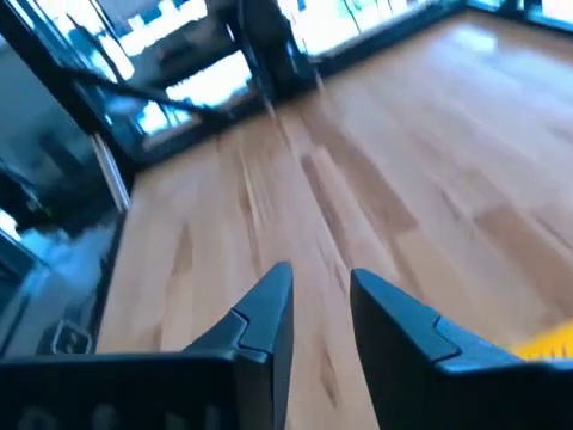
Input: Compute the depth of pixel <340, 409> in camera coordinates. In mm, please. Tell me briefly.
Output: Maybe 299 mm.
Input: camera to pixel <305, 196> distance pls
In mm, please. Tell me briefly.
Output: Somewhere near 515 mm.
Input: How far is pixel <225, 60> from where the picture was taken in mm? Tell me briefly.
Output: Roughly 1076 mm.
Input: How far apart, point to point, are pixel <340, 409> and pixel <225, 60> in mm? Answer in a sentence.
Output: It comes to 992 mm.
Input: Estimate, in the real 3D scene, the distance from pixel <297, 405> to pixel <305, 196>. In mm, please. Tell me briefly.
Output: Somewhere around 269 mm.
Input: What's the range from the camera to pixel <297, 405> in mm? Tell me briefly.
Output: Roughly 315 mm from the viewpoint.
